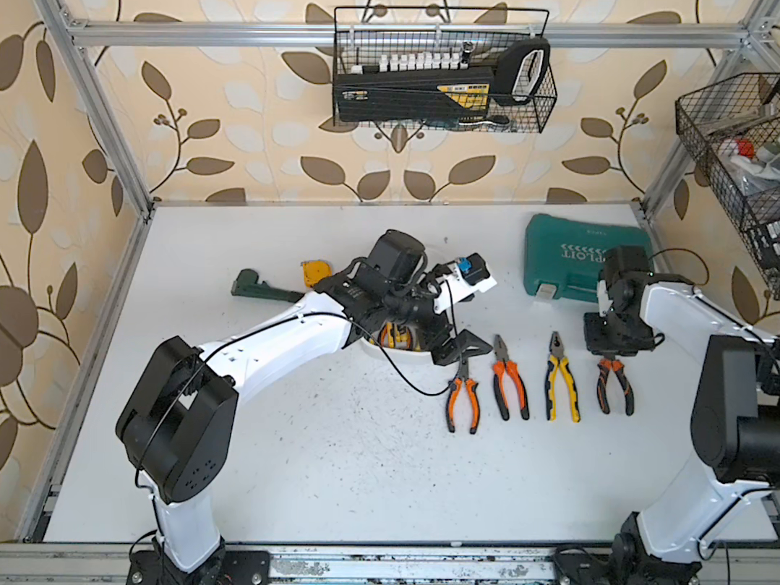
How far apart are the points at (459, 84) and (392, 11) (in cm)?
20.6
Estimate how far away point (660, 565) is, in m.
0.641
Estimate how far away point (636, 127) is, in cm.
110.6
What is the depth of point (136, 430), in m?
0.494
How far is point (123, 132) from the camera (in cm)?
111.8
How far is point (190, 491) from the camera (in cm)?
48.3
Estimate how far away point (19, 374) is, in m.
0.847
